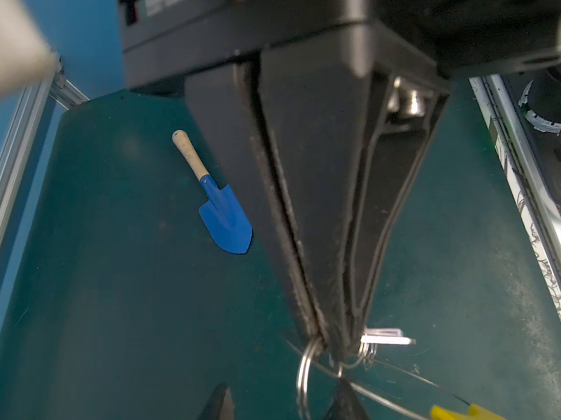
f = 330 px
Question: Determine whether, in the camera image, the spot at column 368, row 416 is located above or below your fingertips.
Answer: Below.

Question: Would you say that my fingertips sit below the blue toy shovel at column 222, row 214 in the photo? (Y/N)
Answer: Y.

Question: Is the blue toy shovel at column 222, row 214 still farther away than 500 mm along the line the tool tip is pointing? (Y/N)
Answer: N.

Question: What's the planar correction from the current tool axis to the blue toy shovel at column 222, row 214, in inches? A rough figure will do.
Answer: 3 left, 5 down

